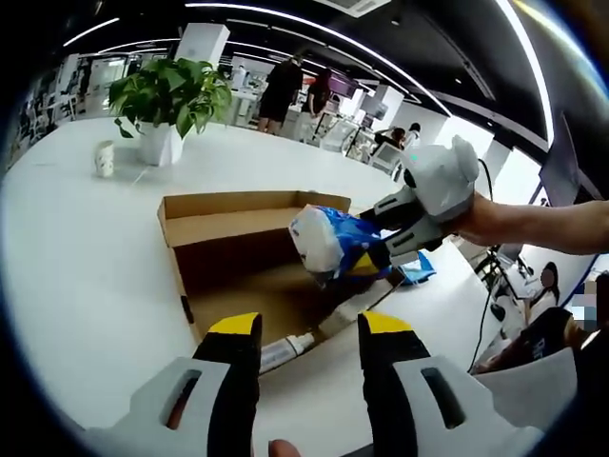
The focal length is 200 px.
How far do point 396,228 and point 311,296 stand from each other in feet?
0.540

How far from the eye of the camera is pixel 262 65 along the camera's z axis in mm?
4252

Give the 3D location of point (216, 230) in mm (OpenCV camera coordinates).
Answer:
(-123, 5, 239)

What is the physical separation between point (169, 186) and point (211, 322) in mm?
340

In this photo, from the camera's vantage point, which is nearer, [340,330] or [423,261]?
[340,330]

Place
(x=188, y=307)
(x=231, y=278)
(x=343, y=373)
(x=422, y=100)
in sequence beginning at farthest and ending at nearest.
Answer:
(x=422, y=100)
(x=231, y=278)
(x=343, y=373)
(x=188, y=307)

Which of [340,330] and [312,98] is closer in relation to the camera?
[340,330]

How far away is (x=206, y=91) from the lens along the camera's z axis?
15.48 inches

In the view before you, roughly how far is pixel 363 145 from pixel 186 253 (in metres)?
3.480

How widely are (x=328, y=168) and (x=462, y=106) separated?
214.04 inches

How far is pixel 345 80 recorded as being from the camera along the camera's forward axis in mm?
2738

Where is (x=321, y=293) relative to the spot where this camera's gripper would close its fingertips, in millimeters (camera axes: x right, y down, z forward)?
(17, 58, 191)

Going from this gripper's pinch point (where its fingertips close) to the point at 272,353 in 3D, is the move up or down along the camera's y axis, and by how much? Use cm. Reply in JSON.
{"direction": "down", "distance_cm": 9.0}

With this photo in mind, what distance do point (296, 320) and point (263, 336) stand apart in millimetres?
55

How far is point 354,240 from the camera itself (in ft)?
0.687

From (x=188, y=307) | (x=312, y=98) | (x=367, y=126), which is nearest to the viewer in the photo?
(x=188, y=307)

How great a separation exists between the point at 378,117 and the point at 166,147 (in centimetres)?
421.9

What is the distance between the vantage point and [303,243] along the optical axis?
230mm

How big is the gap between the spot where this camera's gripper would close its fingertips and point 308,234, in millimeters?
108

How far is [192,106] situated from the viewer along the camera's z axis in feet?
1.199

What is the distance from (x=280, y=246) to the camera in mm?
293

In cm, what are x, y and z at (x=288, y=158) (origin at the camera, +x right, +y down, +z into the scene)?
(-9.3, -27.3, 77.0)

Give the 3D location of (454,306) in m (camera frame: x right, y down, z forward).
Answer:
(0.386, 0.215, 0.413)

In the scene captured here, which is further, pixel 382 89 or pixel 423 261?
pixel 382 89

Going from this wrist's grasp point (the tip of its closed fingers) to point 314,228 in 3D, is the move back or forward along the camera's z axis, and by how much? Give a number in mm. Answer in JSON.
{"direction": "forward", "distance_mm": 94}

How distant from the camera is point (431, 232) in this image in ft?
0.608

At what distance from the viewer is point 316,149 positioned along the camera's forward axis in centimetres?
105.7
